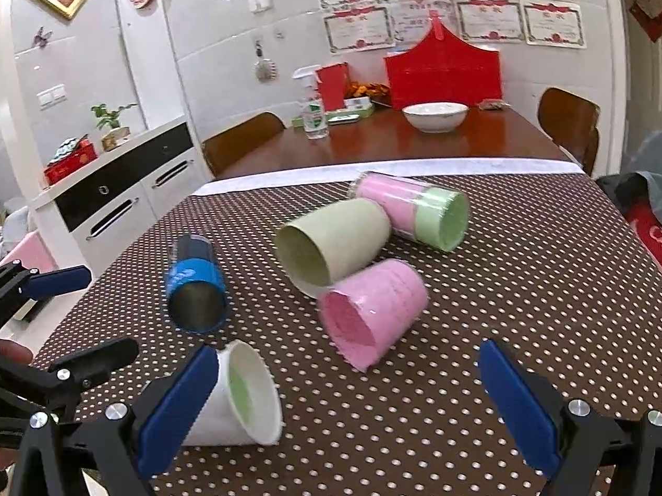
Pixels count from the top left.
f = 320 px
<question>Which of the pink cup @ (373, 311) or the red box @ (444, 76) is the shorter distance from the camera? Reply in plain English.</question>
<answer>Of the pink cup @ (373, 311) and the red box @ (444, 76), nearest the camera position is the pink cup.</answer>
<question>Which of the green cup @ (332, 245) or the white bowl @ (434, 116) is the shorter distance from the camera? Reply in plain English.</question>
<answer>Of the green cup @ (332, 245) and the white bowl @ (434, 116), nearest the camera position is the green cup.</answer>
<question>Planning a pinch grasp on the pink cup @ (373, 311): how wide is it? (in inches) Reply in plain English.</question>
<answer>The pink cup @ (373, 311) is approximately 2.4 in in width.</answer>
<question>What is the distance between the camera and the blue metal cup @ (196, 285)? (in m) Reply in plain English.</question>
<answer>Measured from the camera, the blue metal cup @ (196, 285) is 0.292 m away.</answer>
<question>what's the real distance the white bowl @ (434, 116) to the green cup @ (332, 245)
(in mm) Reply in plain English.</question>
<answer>The real-world distance between the white bowl @ (434, 116) and the green cup @ (332, 245) is approximately 570 mm.</answer>
